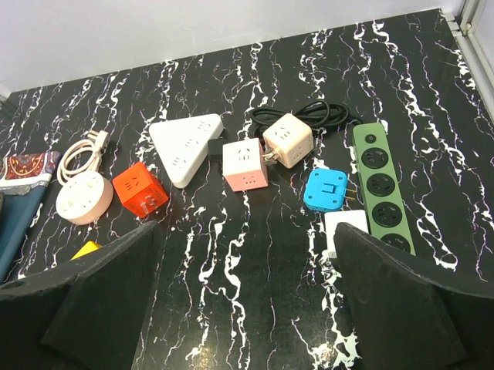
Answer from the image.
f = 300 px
The gripper tips — how far from the white power strip near 181,140? Tell me briefly. From the fingertips, the distance to the white power strip near 181,140 comes to 0.420 m.
